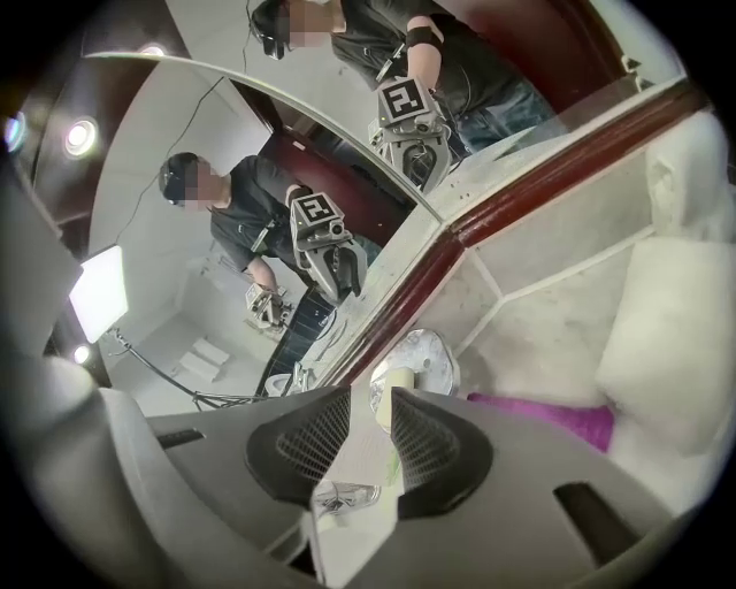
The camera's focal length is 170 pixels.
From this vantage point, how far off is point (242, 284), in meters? 1.667 meters
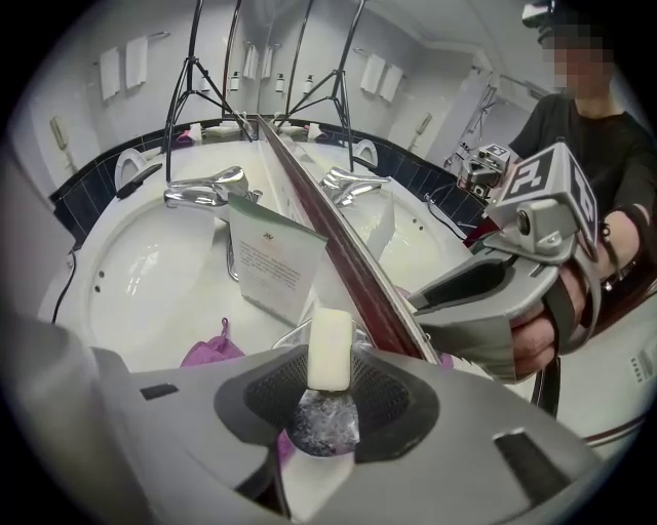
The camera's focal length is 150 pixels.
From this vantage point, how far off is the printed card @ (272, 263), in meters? 0.132 meters
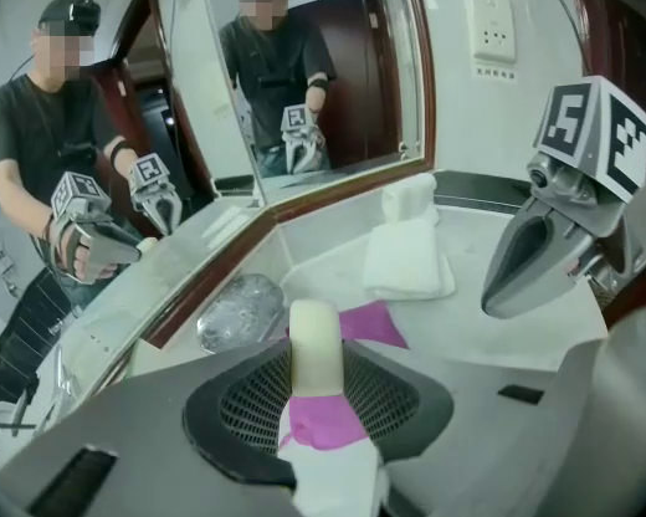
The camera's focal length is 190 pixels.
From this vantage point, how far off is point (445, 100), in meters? 0.268 meters
